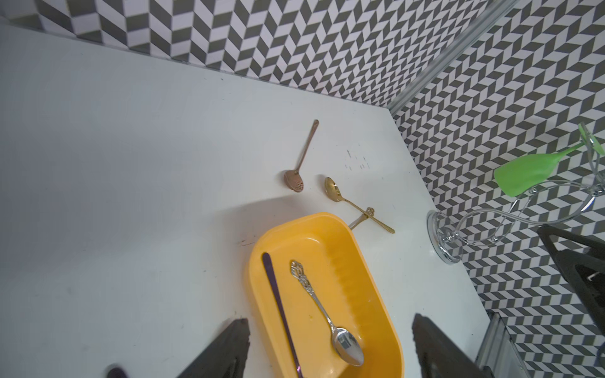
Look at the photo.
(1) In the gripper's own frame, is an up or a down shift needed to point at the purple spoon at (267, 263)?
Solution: down
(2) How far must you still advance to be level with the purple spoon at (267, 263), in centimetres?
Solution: approximately 17 cm
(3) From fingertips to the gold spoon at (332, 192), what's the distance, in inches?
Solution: approximately 14 in
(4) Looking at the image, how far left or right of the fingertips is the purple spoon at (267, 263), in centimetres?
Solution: left: 7 cm
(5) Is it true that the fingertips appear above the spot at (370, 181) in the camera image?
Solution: no
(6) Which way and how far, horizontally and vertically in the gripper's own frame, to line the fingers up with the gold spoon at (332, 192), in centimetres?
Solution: right: 3 cm / down: 9 cm
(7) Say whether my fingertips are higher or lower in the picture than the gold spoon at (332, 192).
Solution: lower
